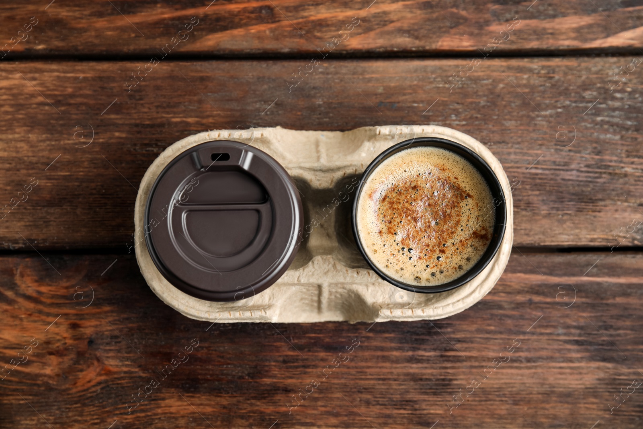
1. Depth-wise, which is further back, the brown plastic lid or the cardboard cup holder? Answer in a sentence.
The cardboard cup holder is further.
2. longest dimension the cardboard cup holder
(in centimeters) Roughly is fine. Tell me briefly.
Roughly 24 cm.
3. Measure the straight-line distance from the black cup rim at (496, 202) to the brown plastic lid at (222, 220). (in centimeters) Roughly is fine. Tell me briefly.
Looks like 15 cm.
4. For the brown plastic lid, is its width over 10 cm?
no
